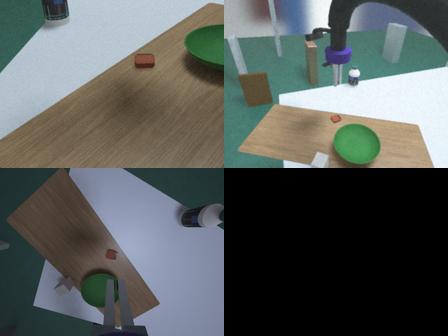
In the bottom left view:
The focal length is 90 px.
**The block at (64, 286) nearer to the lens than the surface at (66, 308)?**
Yes.

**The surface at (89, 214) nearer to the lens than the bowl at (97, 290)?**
Yes.

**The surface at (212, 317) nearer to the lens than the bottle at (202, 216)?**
No.

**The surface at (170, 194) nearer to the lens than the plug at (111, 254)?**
No.

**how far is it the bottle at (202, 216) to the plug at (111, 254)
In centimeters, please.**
28.0

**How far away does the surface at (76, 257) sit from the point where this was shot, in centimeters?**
33.5

